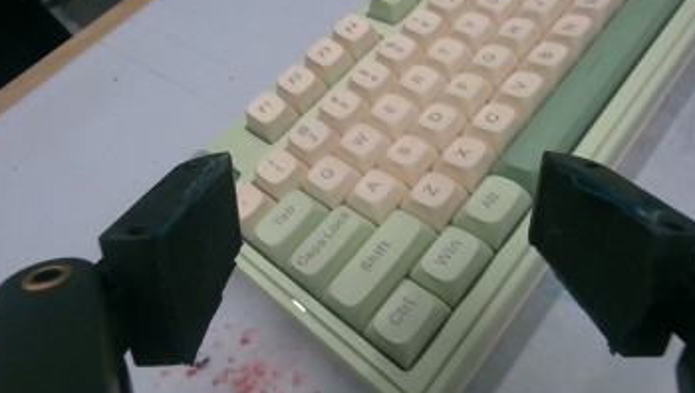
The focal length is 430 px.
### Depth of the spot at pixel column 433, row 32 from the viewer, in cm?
~19.1 centimeters

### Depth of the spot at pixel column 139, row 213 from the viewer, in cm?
~8.2 centimeters

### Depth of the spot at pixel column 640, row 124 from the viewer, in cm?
~16.0 centimeters

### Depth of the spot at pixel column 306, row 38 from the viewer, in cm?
~28.0 centimeters

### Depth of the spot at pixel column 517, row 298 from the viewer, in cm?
~13.5 centimeters

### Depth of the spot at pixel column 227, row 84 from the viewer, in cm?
~27.6 centimeters

